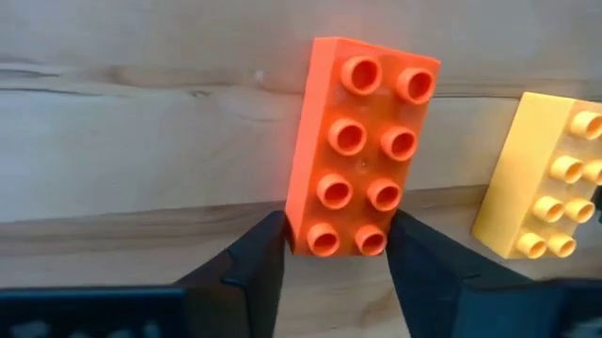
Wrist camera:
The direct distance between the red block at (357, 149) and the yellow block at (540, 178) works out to 7.5 centimetres.
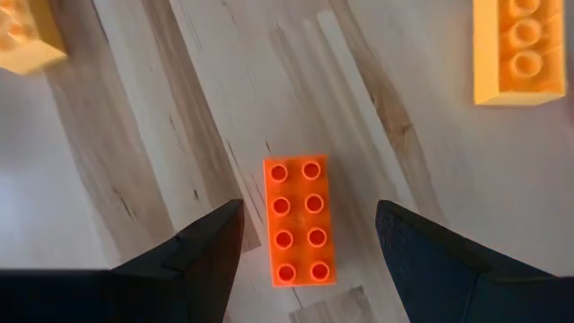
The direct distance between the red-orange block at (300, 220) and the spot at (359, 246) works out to 4.3 centimetres.
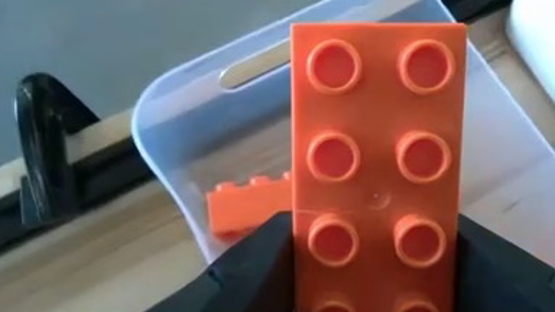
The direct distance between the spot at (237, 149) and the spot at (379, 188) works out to 17.6 centimetres.
